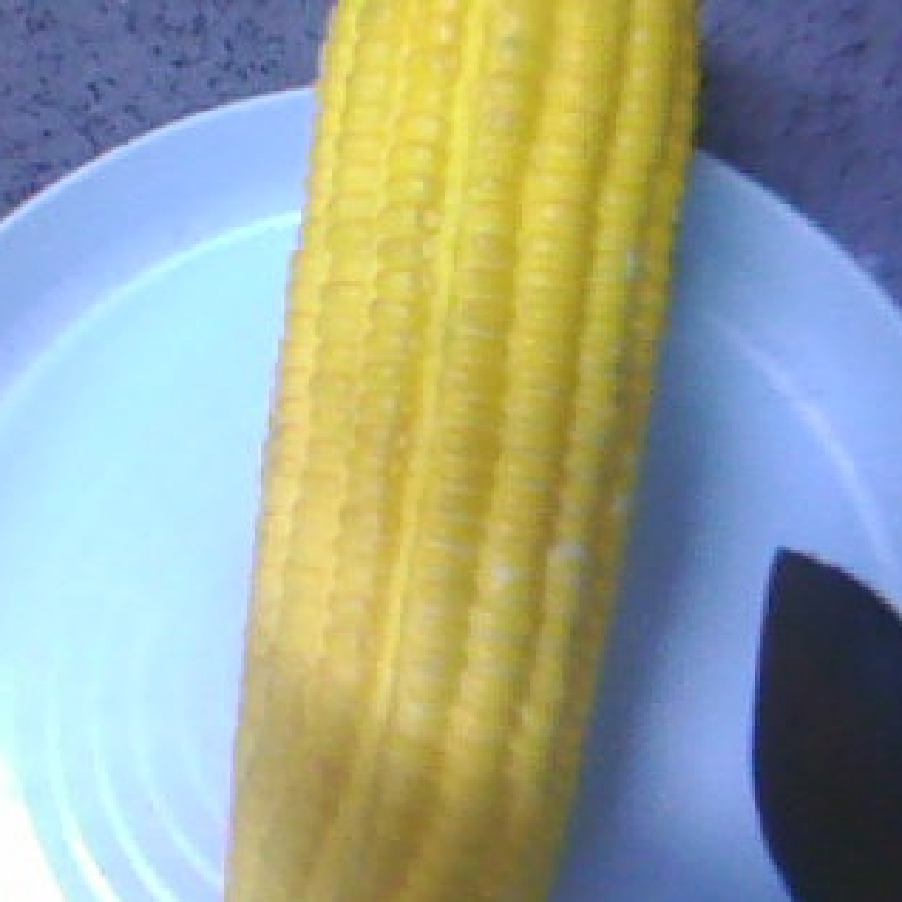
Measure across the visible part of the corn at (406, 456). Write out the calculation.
Actual size ≈ 4.6 cm
Endpoints: (271, 437), (630, 489)
Apparent size = √((630 − 271)² + (489 − 437)²) = 363 px
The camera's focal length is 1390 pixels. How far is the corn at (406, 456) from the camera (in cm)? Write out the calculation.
Distance from the camera = focal length × actual size / apparent size = 1390 × 4.6 / 363 = 17.6 cm
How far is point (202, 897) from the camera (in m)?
0.206
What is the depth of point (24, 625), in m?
0.224
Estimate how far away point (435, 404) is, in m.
0.167
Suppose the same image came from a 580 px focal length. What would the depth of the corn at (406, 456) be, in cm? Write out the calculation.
Distance from the camera = focal length × actual size / apparent size = 580 × 4.6 / 363 = 7.3 cm
